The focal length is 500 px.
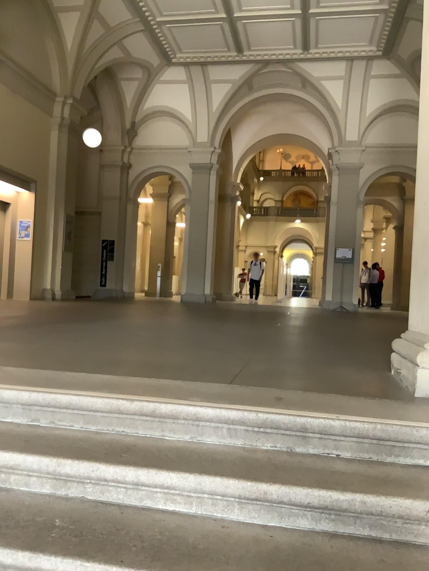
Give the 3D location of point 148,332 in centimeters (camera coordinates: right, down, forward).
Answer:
(-57, 41, 430)

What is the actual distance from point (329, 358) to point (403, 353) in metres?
0.62

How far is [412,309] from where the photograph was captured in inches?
105

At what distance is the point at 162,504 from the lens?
1659 millimetres

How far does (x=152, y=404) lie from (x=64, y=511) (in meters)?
0.51

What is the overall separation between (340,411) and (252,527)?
0.59 metres

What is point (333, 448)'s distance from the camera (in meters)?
1.85

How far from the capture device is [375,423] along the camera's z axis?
186 centimetres

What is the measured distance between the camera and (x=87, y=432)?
193 cm

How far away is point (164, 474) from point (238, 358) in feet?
5.11

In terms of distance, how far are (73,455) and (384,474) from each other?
3.46ft

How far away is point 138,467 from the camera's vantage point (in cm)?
167

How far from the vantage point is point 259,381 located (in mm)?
2467

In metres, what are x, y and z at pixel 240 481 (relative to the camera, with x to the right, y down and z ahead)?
(0.09, 0.63, 1.61)

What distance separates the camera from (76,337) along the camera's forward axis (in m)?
3.81

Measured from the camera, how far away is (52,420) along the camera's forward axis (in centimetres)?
204

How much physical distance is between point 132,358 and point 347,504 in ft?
5.58

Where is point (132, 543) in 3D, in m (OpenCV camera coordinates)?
(-0.24, 0.75, 1.46)
